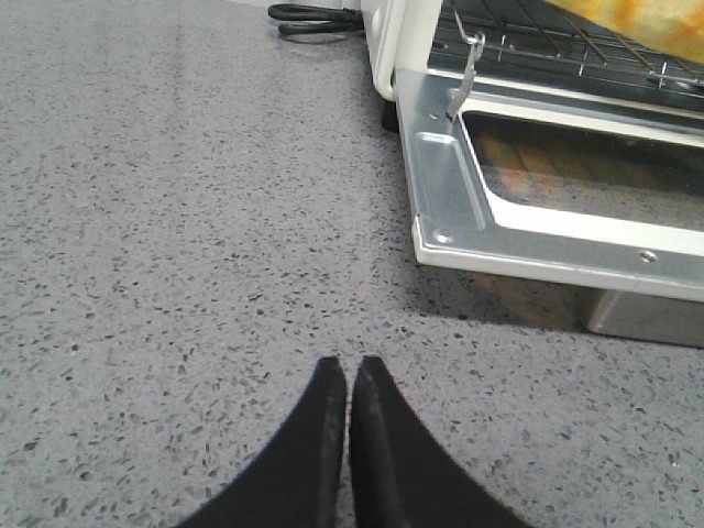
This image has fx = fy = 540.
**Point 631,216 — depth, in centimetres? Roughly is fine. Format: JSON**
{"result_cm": 29}

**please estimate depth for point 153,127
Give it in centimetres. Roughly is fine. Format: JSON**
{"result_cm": 29}

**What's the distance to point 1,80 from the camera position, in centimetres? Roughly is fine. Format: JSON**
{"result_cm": 32}

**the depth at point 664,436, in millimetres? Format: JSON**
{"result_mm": 173}

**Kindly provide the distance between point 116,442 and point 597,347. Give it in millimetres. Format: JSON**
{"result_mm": 165}

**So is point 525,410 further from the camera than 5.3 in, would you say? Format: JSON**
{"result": true}

